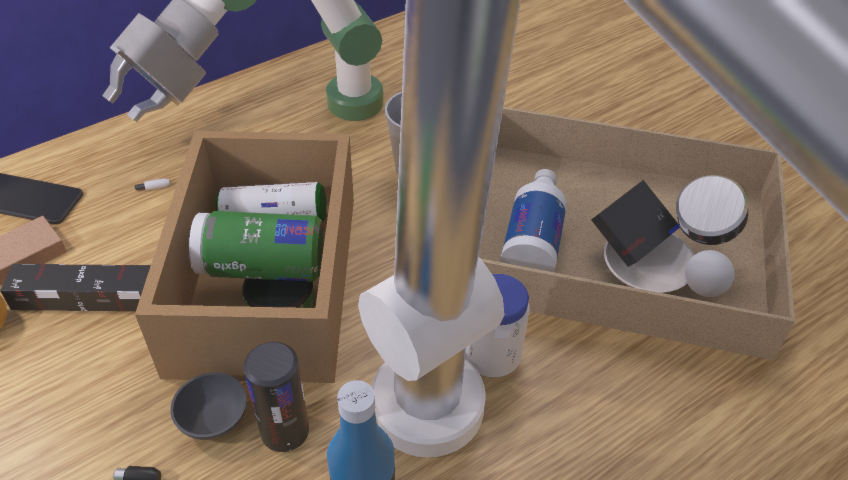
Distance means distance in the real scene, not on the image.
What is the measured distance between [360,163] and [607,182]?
0.358m

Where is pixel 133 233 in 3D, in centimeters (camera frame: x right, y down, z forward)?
(-38.8, -0.9, 109.7)

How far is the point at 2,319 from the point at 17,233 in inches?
5.66

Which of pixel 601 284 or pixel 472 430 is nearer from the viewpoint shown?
pixel 472 430

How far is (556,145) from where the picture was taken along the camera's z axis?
1.197 m

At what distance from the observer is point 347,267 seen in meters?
1.061

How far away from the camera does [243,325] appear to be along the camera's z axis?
2.834 ft

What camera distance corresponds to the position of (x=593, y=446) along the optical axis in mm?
890

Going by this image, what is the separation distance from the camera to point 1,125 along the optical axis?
4.582 ft

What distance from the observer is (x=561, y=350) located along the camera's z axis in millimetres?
977

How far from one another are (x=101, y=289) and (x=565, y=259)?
0.579 metres

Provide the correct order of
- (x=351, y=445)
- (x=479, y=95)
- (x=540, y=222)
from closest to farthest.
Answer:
(x=479, y=95), (x=351, y=445), (x=540, y=222)

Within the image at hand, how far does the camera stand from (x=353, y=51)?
1.178 m

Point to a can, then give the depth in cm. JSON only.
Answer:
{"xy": [277, 395], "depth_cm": 79.7}

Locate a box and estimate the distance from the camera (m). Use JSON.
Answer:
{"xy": [635, 223], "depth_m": 1.040}

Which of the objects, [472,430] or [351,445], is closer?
[351,445]

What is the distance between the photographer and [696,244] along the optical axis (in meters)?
1.095

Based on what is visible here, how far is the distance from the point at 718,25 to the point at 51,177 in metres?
1.051

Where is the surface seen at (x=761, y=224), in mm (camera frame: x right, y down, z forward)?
(462, -21, 1123)
